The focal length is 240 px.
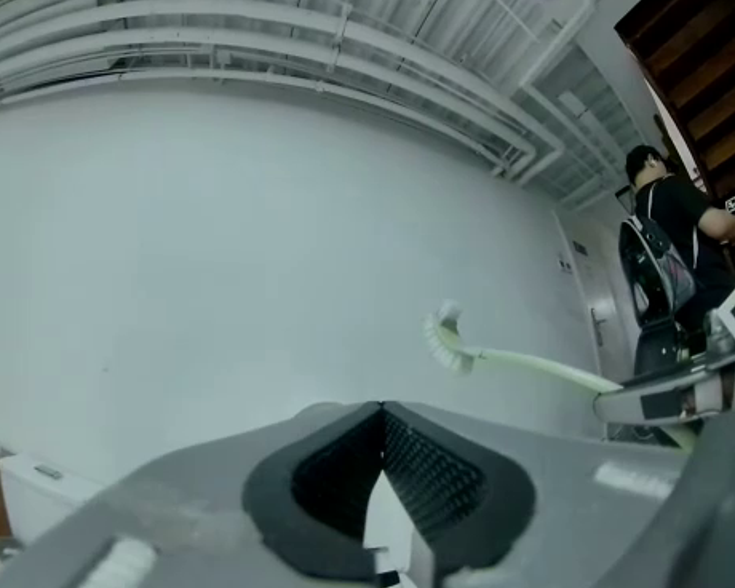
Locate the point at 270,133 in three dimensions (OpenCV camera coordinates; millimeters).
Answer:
(-486, -790, 1006)

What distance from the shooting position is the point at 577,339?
4.468ft

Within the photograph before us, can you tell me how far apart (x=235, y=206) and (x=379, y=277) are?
0.629m

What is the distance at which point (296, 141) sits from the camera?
1.043 m

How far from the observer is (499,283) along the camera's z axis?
3.937ft

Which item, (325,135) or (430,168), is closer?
(325,135)

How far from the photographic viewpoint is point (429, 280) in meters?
1.028

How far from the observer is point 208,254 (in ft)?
2.434

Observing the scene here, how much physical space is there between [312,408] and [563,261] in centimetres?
207.3

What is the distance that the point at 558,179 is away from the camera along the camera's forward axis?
1828 mm

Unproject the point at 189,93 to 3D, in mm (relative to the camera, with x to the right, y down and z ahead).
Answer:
(-1004, -1095, 909)

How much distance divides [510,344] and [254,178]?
4.646 feet

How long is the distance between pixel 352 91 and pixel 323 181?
615mm

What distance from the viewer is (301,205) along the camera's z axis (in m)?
0.933

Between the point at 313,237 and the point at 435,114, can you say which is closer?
the point at 313,237

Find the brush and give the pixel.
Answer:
(496, 360)

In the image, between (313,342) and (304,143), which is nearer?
(313,342)

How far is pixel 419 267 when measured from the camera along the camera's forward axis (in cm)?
103.3
